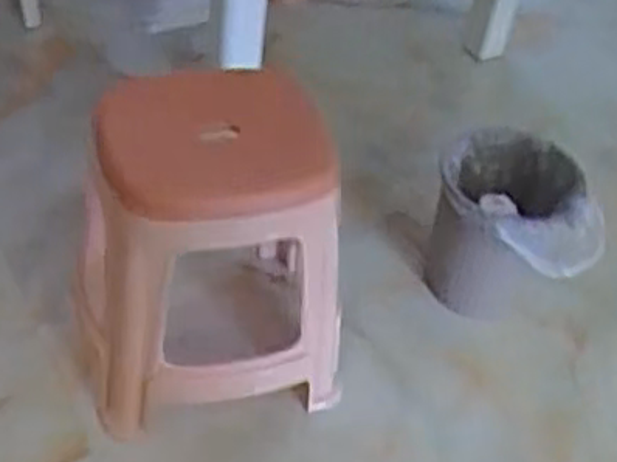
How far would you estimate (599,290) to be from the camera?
5.484ft

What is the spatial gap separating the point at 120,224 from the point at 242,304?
0.656 meters

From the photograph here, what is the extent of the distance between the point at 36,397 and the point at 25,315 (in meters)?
0.209

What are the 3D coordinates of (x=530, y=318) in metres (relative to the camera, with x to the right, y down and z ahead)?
(0.374, 0.148, 1.652)

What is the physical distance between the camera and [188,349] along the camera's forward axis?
168.2cm

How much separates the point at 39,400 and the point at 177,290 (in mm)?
309

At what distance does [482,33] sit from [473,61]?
6.9cm

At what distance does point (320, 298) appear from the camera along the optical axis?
1.400 m

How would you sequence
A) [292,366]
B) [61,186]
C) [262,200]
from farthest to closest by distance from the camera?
[61,186], [292,366], [262,200]

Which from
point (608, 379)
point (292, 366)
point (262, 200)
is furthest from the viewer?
point (608, 379)

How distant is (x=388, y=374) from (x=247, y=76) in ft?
1.759

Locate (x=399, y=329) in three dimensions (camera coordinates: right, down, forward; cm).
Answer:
(15.1, 16.5, 162.3)

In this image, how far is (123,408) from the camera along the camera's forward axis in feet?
4.728

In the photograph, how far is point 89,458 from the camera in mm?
1422

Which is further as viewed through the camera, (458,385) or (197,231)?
(458,385)

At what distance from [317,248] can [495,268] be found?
400mm

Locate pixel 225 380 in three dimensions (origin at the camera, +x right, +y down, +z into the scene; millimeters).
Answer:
(-123, 222, 1411)

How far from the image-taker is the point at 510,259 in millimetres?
1583

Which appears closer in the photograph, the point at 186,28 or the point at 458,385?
the point at 458,385

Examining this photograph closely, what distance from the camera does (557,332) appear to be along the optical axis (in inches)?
64.50

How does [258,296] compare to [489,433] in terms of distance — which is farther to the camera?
[258,296]

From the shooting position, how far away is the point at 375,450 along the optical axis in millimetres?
1489

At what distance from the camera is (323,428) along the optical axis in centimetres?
149.3
